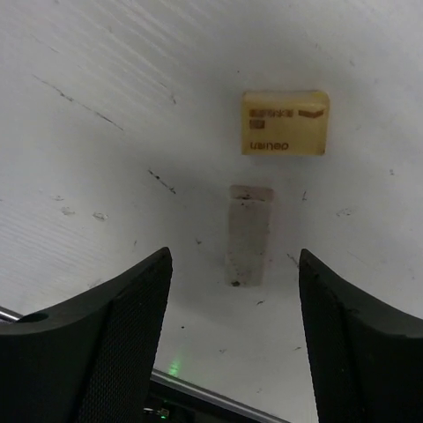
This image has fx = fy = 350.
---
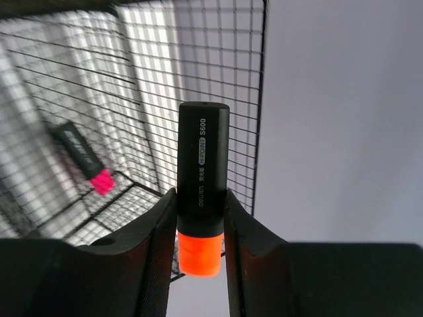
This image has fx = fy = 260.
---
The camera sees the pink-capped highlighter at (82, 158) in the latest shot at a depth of 292 millimetres.
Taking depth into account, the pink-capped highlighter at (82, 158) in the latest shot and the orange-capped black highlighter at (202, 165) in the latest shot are 216 millimetres apart.
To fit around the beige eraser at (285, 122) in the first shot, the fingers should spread 32 millimetres.
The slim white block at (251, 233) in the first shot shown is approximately 19 millimetres in width.
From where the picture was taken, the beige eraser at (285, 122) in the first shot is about 126 millimetres away.
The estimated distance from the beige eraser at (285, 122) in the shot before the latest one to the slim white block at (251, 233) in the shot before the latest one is 56 millimetres.
